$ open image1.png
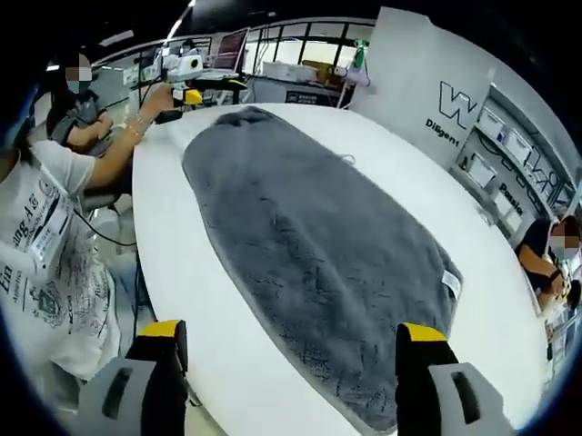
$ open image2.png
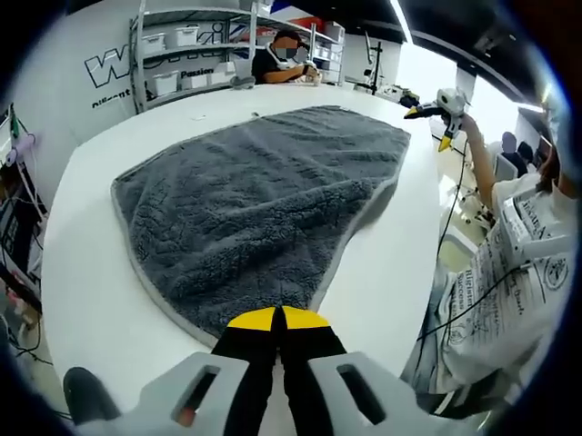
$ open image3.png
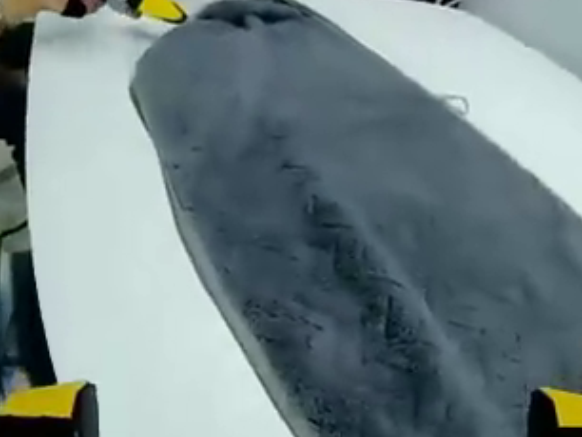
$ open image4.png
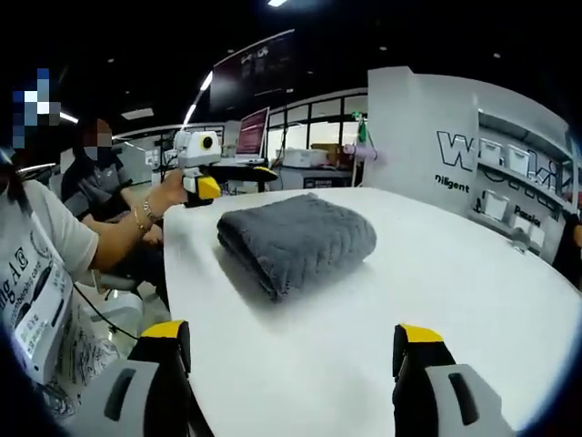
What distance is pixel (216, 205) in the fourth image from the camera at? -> About 570 mm.
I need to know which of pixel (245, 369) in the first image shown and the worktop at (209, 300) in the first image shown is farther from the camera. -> The worktop at (209, 300) in the first image shown.
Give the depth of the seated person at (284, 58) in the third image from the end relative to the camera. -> About 1171 mm.
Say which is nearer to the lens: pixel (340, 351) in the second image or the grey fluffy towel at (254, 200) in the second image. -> Pixel (340, 351) in the second image.
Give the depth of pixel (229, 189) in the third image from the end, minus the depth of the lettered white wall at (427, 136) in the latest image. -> -1643 mm.
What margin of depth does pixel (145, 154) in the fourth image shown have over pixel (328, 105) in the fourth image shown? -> About 672 mm.
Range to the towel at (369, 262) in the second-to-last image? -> About 232 mm.
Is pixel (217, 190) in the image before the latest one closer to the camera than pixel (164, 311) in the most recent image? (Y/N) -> Y.
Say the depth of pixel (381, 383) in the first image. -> About 131 mm.
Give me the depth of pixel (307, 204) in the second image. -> About 176 mm.
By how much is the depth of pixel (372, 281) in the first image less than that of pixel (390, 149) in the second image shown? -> 128 mm.
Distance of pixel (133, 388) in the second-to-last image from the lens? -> About 162 mm.
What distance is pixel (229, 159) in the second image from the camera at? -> About 250 mm.
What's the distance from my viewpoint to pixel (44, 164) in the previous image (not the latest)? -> About 256 mm.
